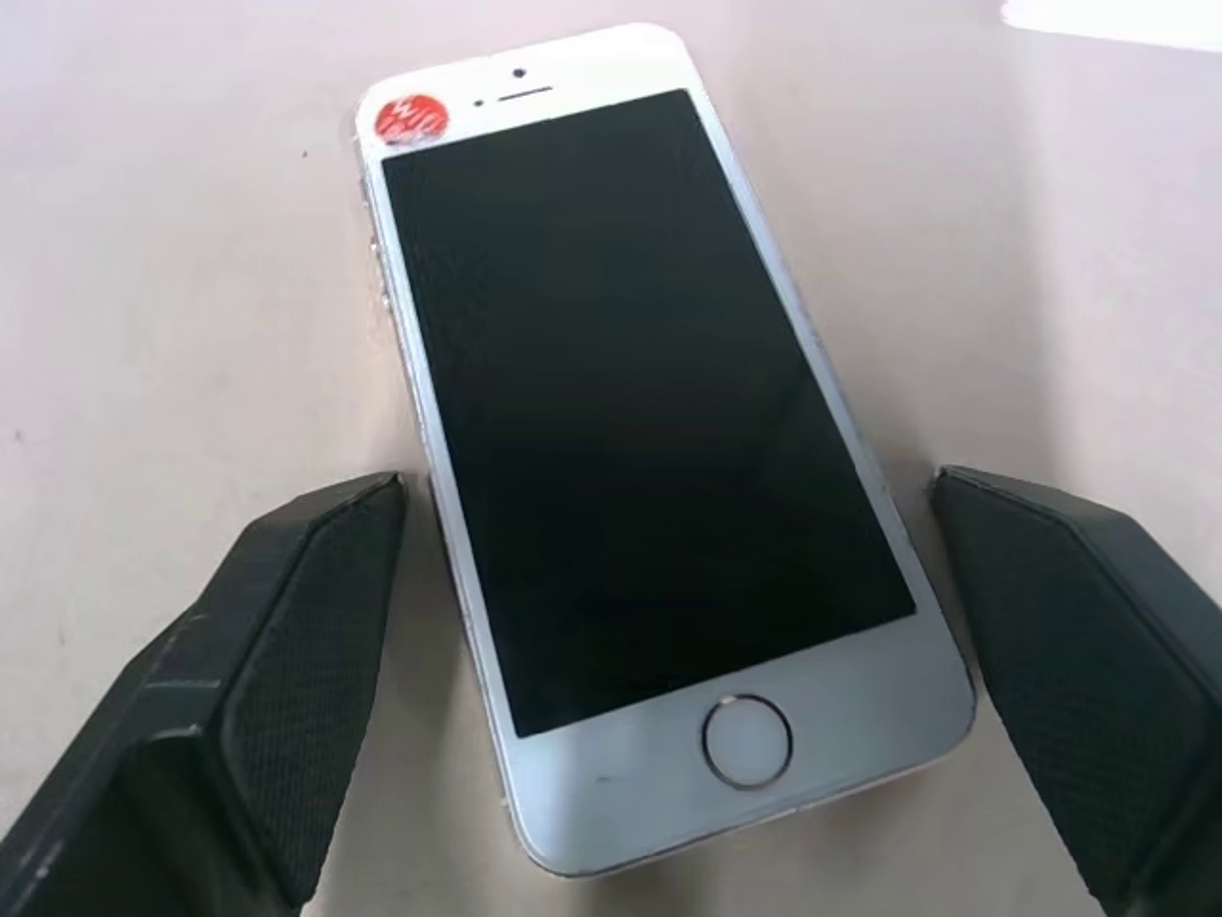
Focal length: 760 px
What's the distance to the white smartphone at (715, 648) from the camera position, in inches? 3.4
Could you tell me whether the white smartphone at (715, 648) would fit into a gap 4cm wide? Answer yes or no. No.
